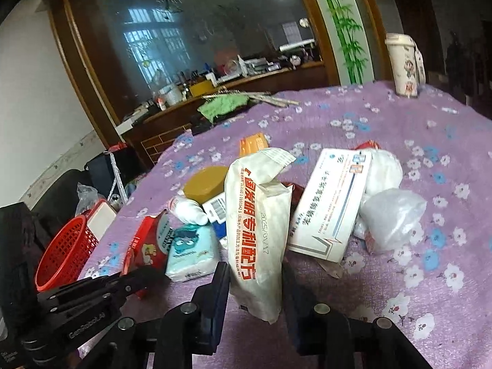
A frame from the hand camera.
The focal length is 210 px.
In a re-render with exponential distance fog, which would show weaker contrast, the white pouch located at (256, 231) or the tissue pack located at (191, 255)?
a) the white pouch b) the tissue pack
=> b
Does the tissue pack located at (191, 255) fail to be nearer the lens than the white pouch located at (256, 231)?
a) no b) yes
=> b
